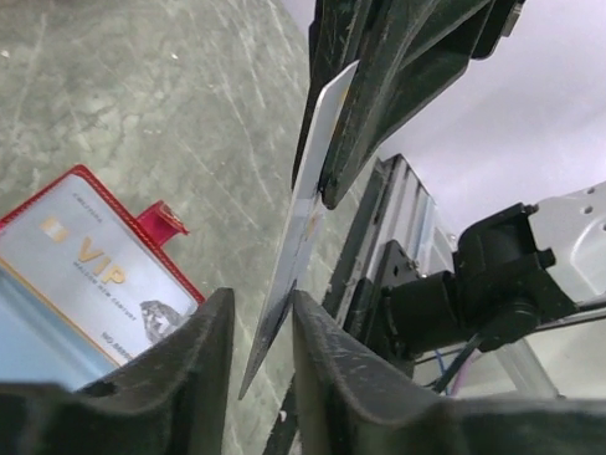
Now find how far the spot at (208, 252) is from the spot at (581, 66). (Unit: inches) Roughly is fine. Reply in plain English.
distance from the spot at (581, 66) to the spot at (208, 252) is roughly 19 in

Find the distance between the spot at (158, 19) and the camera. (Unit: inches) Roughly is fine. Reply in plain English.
From the viewpoint of this photo, the spot at (158, 19) is 14 in away.

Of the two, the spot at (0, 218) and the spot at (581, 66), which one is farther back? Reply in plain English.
Comparing how far the spot at (0, 218) and the spot at (581, 66) are from the camera, the farther is the spot at (581, 66).

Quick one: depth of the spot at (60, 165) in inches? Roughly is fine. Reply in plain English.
The distance between the camera and the spot at (60, 165) comes out to 9 in.

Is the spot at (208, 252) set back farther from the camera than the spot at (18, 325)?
Yes

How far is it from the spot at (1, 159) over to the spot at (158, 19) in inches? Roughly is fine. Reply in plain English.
Going straight from the spot at (1, 159) to the spot at (158, 19) covers 7 in.

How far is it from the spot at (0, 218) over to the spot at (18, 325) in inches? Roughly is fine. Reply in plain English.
The 3D distance between the spot at (0, 218) and the spot at (18, 325) comes to 2 in.

